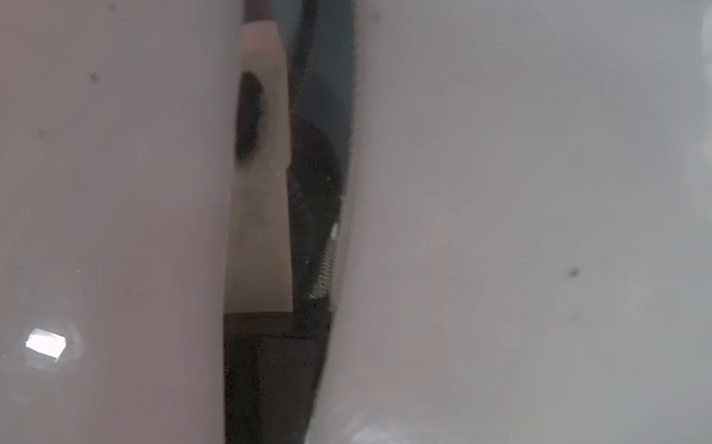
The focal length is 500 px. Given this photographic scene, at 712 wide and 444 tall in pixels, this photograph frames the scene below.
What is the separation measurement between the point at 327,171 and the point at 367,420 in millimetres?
38

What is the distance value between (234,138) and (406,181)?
0.078ft

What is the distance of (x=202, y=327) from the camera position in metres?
0.07

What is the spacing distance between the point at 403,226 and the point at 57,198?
47 millimetres

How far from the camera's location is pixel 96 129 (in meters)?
0.06

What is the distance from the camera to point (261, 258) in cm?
6.9

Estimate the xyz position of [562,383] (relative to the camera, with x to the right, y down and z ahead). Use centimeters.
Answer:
(3.2, 2.5, 8.6)

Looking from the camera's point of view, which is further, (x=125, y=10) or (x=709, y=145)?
(x=709, y=145)

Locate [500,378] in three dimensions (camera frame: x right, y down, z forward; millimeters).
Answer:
(22, 24, 83)

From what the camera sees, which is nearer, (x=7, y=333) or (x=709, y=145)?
(x=7, y=333)

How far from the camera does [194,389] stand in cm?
7.1

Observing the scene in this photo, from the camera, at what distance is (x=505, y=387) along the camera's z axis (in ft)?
0.28

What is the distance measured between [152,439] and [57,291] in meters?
0.03

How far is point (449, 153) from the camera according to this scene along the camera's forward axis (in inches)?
2.90

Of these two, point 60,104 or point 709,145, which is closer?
point 60,104

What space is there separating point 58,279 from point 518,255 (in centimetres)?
6.6

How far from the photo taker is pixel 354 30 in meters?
0.07

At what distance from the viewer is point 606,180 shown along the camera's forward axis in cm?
8.0

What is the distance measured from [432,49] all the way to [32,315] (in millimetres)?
63

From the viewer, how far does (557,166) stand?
0.08 meters

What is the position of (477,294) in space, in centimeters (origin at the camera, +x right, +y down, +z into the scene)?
(1.7, 1.1, 7.9)
